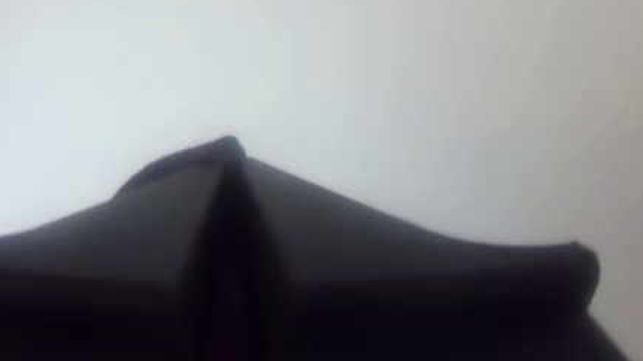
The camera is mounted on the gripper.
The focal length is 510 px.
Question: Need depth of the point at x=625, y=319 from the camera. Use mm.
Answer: 765 millimeters

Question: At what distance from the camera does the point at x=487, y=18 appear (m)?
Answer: 0.749 meters

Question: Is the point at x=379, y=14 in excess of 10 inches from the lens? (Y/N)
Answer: Y

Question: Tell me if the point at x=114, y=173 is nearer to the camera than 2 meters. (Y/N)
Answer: Y

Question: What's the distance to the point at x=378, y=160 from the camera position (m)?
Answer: 0.843 meters

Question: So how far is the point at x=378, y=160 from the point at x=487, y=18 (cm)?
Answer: 28.6 centimeters

